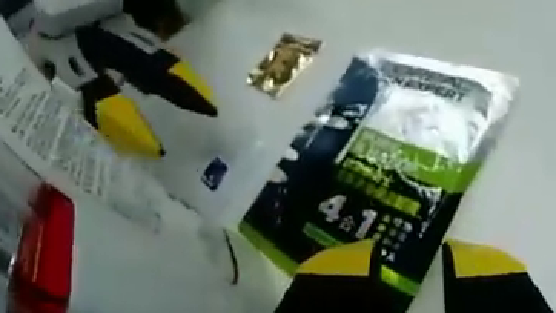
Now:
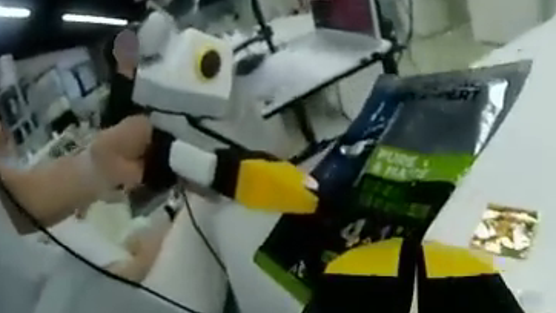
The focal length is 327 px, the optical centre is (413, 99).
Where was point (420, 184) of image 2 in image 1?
moved
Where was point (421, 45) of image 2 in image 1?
out of view
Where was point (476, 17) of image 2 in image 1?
out of view
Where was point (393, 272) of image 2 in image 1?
on the gripper
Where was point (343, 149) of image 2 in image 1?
moved
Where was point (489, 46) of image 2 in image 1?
out of view
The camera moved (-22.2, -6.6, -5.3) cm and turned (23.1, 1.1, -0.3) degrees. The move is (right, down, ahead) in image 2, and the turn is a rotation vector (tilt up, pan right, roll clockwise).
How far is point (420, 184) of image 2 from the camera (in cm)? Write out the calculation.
Match in image 1: it moved, so can't triangulate
Depth by eye ≈ 15.7 cm
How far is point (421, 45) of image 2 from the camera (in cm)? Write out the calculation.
Match in image 1: out of view, so can't triangulate
Depth by eye ≈ 358.9 cm
